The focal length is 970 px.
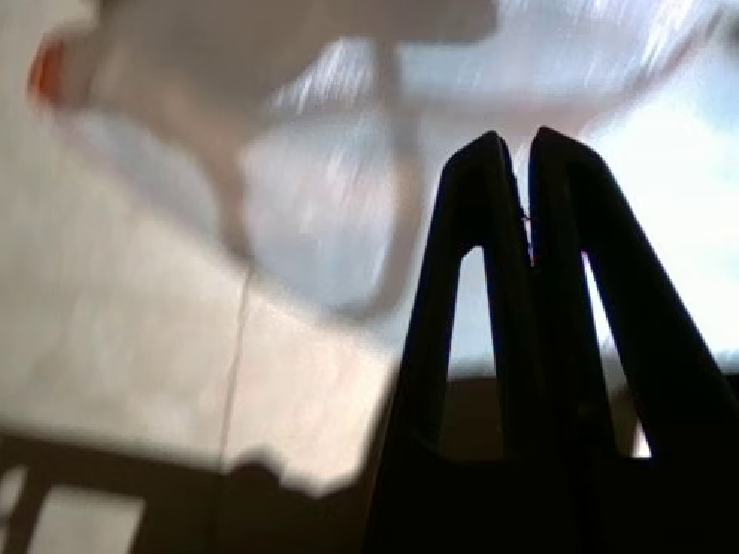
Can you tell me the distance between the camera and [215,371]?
0.664 metres

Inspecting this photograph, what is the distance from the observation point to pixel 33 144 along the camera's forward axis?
23.49 inches

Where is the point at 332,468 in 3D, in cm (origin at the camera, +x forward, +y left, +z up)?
(69.7, 2.5, -13.2)

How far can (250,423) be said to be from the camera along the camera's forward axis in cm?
68.2

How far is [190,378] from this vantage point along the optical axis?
66.7 centimetres

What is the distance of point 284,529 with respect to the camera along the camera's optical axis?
28.33 inches

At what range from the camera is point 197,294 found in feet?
2.099

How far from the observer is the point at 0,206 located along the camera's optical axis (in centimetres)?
61.3

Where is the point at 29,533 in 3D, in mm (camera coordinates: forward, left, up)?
(721, 239, -180)

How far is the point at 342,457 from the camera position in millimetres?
694

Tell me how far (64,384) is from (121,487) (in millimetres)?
88

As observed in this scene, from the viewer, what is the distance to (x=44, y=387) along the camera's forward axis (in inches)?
26.36

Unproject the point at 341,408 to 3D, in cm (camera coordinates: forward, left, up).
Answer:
(67.6, 1.9, -8.8)
